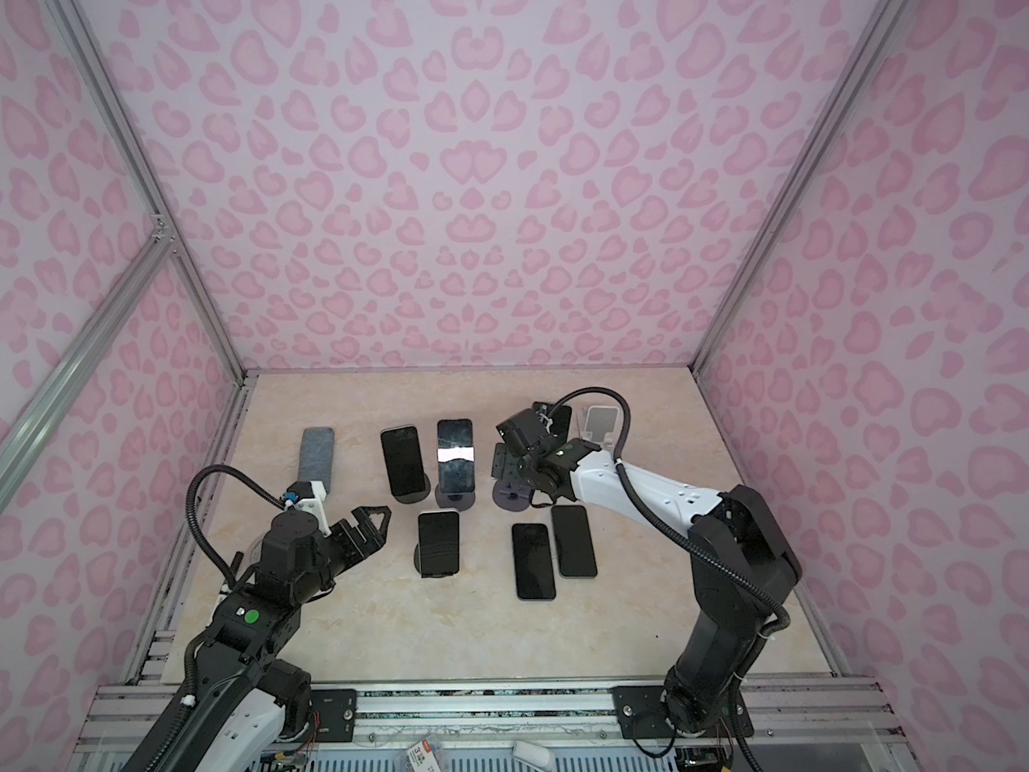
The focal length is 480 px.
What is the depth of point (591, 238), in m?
0.999
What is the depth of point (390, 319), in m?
1.147
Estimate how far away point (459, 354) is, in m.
1.232
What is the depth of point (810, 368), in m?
0.919
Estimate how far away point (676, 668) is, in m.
0.651
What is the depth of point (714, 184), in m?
0.916
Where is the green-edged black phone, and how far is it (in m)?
(571, 523), 0.948 m
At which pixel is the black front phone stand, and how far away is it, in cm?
(422, 575), 86.1 cm
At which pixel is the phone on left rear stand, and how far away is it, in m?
(402, 448), 0.913 m
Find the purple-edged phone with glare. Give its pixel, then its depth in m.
(456, 453), 0.944 m
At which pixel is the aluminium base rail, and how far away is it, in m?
(791, 712), 0.764 m
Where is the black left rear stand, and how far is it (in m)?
(413, 497), 1.002 m
